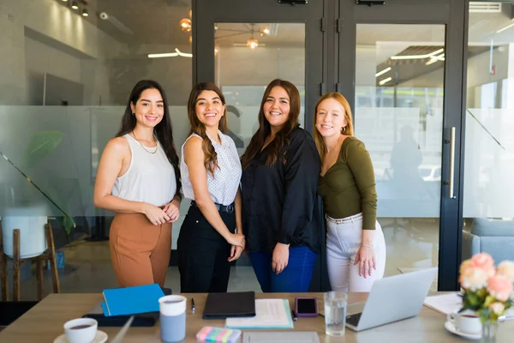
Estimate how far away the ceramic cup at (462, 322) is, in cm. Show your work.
Endpoints: (448, 320), (480, 320)
Actual span ≈ 10.0 cm
Span in the image = 480 - 448 = 32 px
Focal length ≈ 450 px
Distance = focal length * actual span / span in the image = 450 * 10.0 / 32 = 140.6 cm
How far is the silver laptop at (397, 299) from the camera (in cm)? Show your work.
Endpoints: (346, 325), (437, 268)
Actual span ≈ 34.2 cm
Span in the image = sqrt((437 - 346)^2 + (325 - 268)^2) = 107 px
Distance = focal length * actual span / span in the image = 450 * 34.2 / 107 = 143.8 cm
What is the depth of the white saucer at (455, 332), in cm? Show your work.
Endpoints: (444, 324), (480, 338)
Actual span ≈ 12.0 cm
Span in the image = sqrt((480 - 444)^2 + (338 - 324)^2) = 39 px
Distance = focal length * actual span / span in the image = 450 * 12.0 / 39 = 138.5 cm
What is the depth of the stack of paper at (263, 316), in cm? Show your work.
Endpoints: (225, 319), (292, 319)
Actual span ≈ 22.1 cm
Span in the image = 292 - 225 = 67 px
Distance = focal length * actual span / span in the image = 450 * 22.1 / 67 = 148.4 cm
